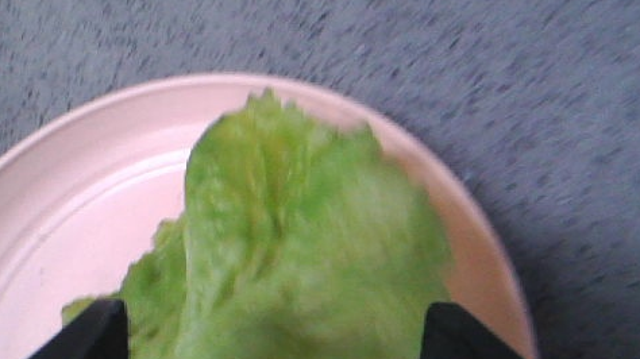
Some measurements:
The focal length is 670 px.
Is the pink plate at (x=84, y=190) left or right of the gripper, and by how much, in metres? 0.068 metres left.
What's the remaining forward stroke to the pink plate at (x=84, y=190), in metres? 0.123 metres.
